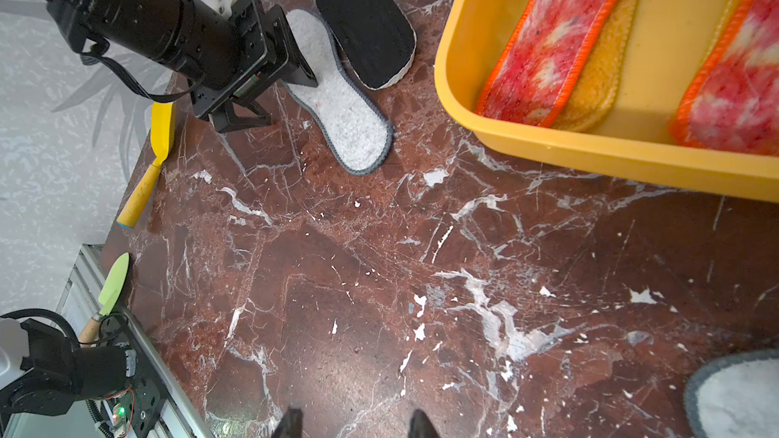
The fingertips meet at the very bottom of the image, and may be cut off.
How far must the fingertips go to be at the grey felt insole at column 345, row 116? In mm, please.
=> Right now, the grey felt insole at column 345, row 116 is 292 mm from the gripper tips.
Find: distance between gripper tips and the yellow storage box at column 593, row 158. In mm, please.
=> Distance from the fingertips to the yellow storage box at column 593, row 158: 175 mm.
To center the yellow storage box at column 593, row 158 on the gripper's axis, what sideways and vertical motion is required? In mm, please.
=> In the end effector's frame, pointing the fingers straight at the yellow storage box at column 593, row 158 calls for a shift of 128 mm to the right and 50 mm up.
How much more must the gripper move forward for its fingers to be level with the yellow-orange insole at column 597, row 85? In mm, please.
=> The axial distance from the jaws to the yellow-orange insole at column 597, row 85 is 167 mm.
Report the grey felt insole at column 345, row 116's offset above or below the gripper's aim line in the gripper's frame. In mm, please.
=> The up/down move of the end effector in its own frame that lines it up with the grey felt insole at column 345, row 116 is 50 mm up.
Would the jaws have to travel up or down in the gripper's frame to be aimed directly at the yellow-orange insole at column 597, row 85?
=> For pointing at the yellow-orange insole at column 597, row 85, the required vertical shift in the gripper's own frame is up.
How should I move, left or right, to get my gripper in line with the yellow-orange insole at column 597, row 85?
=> To bring the tool in line with the yellow-orange insole at column 597, row 85, nudge it right.
